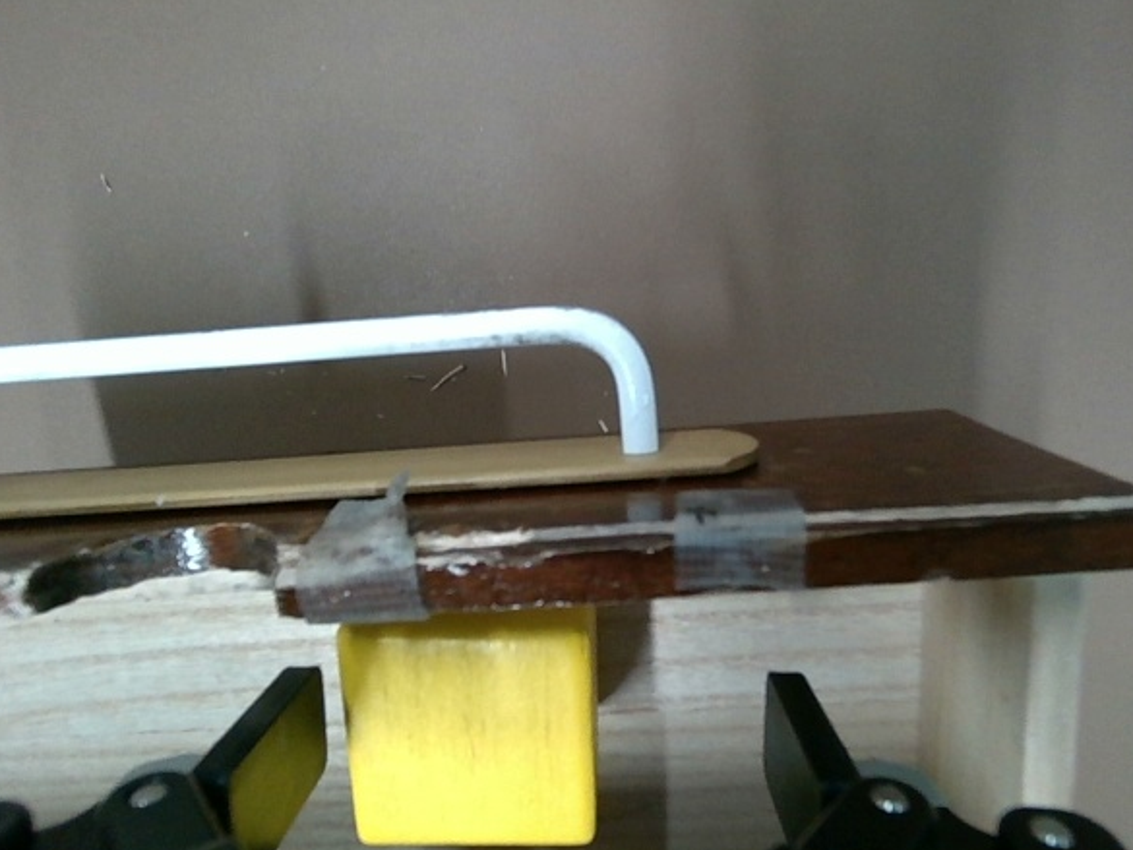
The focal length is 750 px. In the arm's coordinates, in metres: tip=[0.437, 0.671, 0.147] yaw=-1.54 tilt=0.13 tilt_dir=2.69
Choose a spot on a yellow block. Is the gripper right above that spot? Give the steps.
Yellow block: pixel (473, 725)
Where the gripper would land: (552, 690)
Error right in the picture ~ -0.014 m
Error up in the picture ~ 0.003 m
Picture right, in the arm's axes = (cos(yaw), sin(yaw)) = (cos(-1.54), sin(-1.54)) = (0.031, -1.000)
Picture up, in the arm's axes = (-sin(yaw), cos(yaw)) = (1.000, 0.031)
Move = error right * picture right + error up * picture up = -0.014 * (0.031, -1.000) + 0.003 * (1.000, 0.031) = (0.003, 0.014) m
Goal = tip + move = (0.437, 0.671) + (0.003, 0.014) = (0.440, 0.685) m
Length of the move = sqrt(0.003**2 + 0.014**2) = 0.014 m
Lined up (within 0.02 m)? 0.014 < 0.02, so yes
